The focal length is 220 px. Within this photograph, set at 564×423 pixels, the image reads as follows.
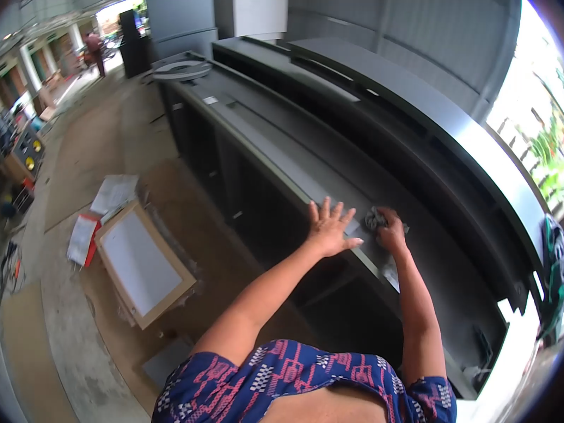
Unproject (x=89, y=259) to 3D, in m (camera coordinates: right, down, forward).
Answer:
(-1.582, 0.433, 1.233)

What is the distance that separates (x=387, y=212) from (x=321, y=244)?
0.226 m

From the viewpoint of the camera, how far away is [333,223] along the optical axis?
48.6 cm

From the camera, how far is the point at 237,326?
296mm

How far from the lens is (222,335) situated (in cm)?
26.9

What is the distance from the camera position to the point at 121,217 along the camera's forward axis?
41.77 inches

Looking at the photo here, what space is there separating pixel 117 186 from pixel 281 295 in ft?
5.415

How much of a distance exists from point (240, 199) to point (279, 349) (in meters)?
0.903

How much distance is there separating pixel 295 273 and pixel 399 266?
23.9 centimetres

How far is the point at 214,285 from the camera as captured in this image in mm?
1258

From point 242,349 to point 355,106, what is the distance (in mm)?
698

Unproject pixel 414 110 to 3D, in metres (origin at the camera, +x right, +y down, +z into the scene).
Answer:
(0.393, -0.282, 0.494)

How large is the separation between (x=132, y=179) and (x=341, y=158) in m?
1.531

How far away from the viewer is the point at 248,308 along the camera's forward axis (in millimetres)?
336

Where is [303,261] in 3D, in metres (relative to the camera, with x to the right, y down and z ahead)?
(0.043, 0.098, 0.420)

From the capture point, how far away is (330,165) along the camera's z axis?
0.663 meters

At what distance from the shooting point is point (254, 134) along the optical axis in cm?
70.1

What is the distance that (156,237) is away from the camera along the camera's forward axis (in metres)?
1.010
